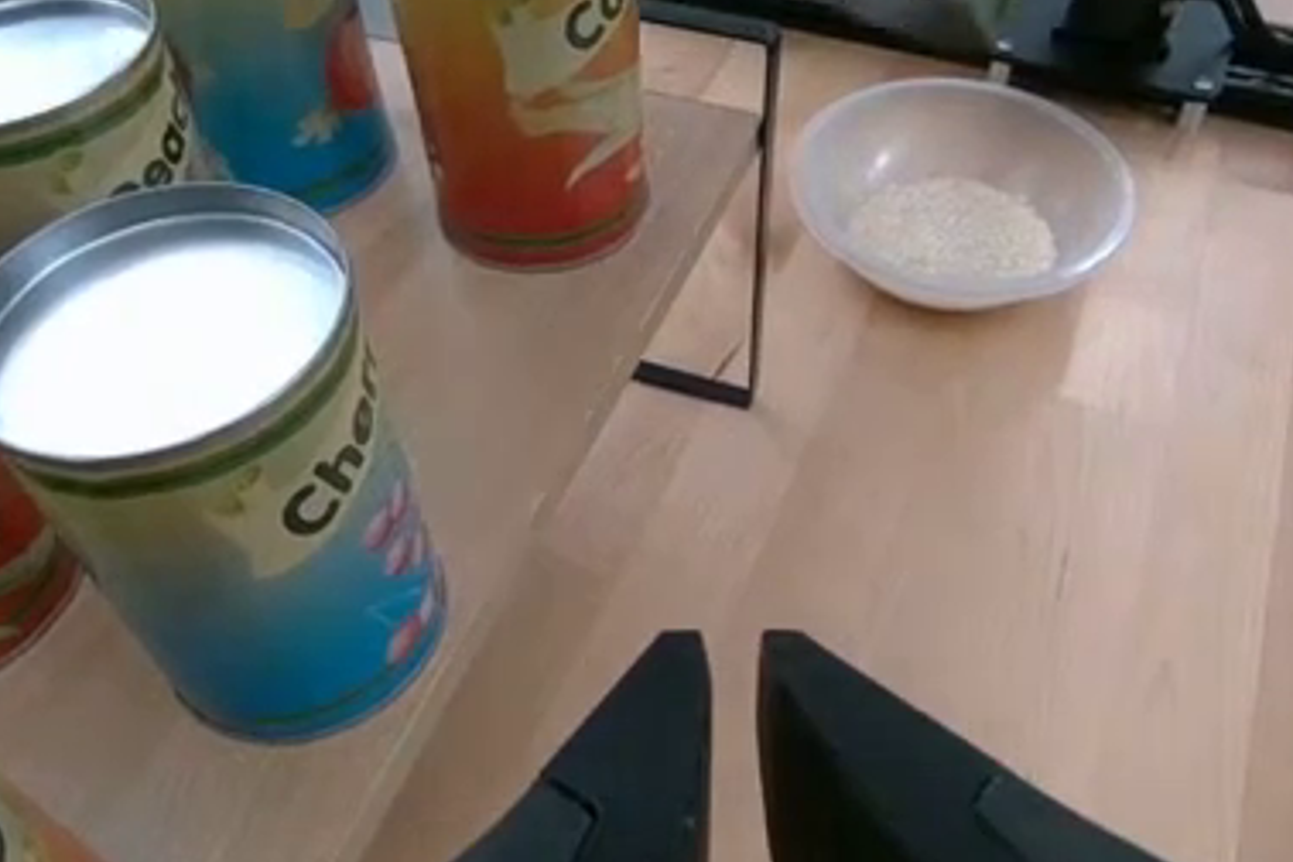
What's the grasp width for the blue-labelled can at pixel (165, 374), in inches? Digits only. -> 2.4
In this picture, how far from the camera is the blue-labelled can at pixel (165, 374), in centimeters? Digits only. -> 18.0
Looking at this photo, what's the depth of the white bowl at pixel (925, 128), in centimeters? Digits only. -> 56.3
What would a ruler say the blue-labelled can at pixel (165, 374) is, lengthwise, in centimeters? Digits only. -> 11.4
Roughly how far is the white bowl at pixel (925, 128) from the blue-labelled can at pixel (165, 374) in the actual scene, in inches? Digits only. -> 18.7
